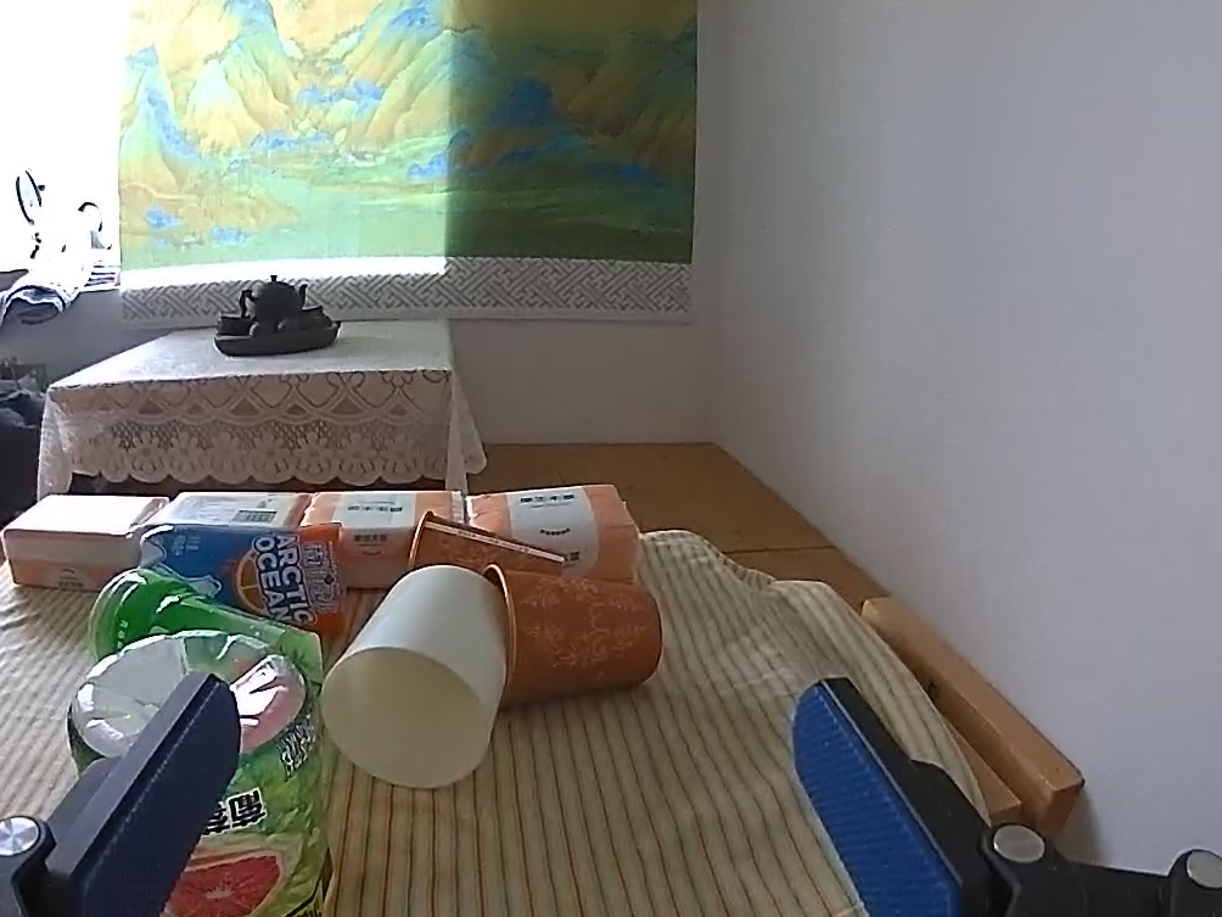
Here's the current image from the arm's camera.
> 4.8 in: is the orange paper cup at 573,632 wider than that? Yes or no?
No
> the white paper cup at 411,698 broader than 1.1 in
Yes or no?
Yes
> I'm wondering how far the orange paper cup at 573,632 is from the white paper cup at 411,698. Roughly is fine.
About 4 in, straight-line.
